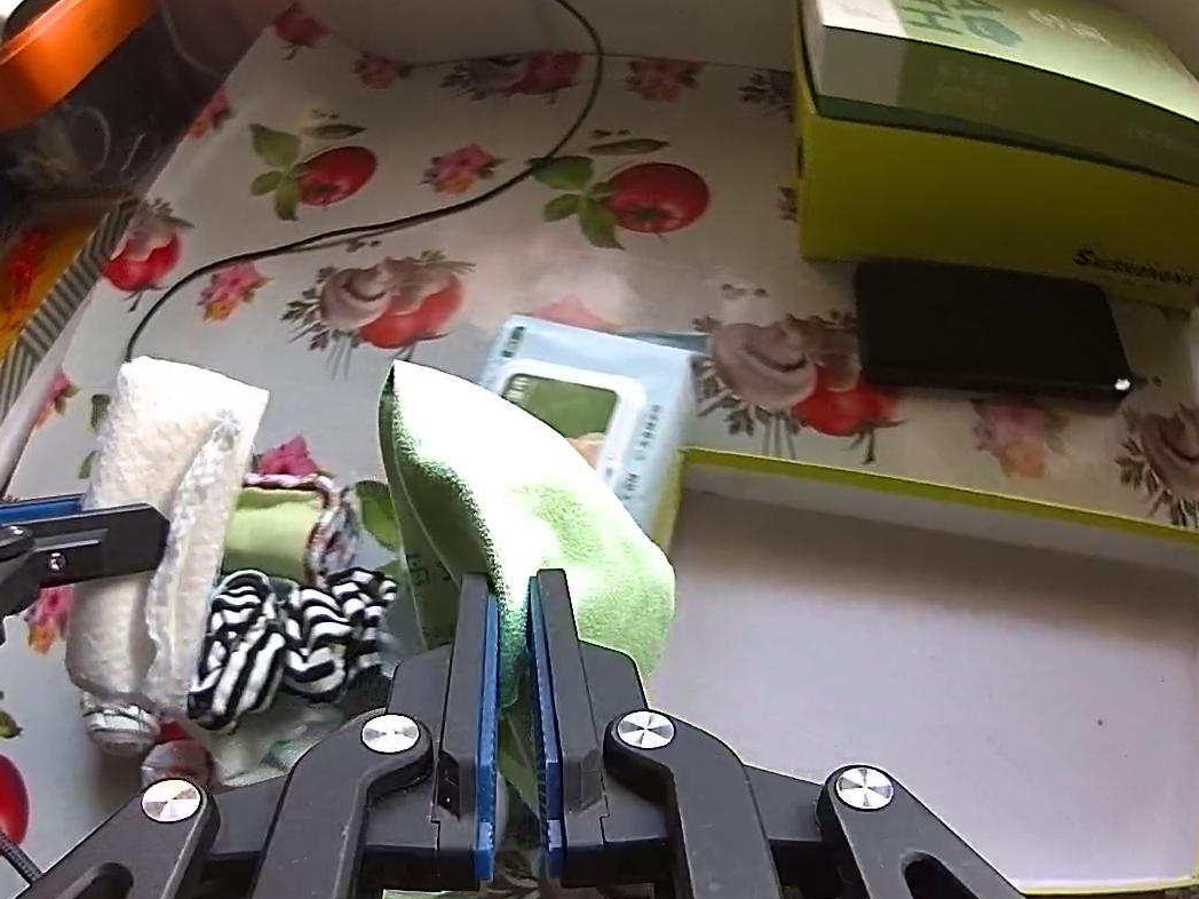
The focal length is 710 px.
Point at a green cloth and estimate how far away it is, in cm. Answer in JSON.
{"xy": [489, 492], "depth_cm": 12.6}
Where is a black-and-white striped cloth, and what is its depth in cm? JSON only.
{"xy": [304, 642], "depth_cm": 25.3}
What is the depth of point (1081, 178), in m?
0.247
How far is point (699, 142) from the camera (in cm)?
43.9
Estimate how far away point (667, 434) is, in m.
0.266
